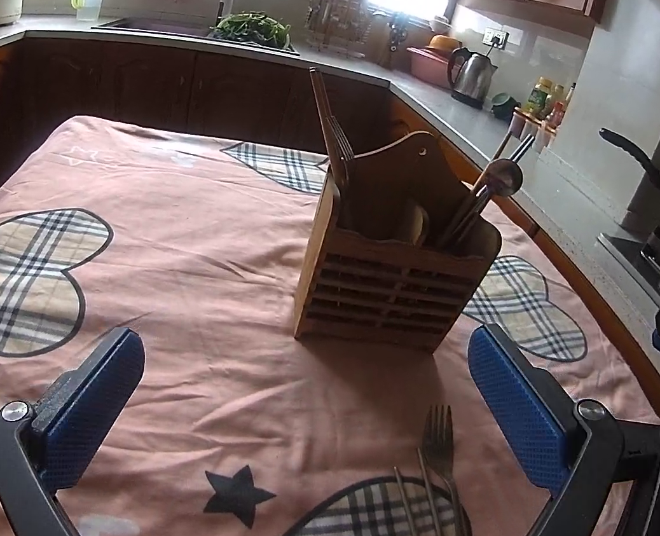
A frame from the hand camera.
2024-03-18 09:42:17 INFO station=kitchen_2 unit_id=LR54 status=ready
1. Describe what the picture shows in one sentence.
A gripper reaches over a pink cloth-covered surface in a kitchen, where a wooden holder with utensils stands near a fork and a pair of chopsticks.
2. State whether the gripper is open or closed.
It is open
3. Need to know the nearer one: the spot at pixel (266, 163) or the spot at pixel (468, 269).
The spot at pixel (468, 269).
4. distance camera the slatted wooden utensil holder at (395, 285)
31.8 centimetres.
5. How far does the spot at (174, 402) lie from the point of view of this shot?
25.5 centimetres.
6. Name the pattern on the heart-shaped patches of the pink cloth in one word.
Plaid
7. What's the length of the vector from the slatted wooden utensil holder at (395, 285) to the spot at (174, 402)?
19.3 centimetres.
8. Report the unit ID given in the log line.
LR54
